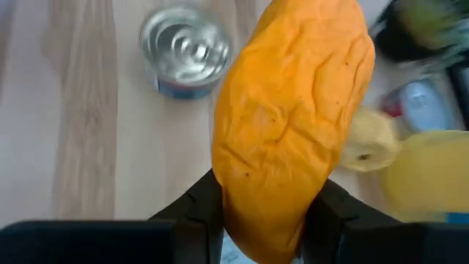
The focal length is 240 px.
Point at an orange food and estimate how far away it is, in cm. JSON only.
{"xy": [289, 125], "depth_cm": 7.4}
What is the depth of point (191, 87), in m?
0.221
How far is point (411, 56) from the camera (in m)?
0.335
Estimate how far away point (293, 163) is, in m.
0.072
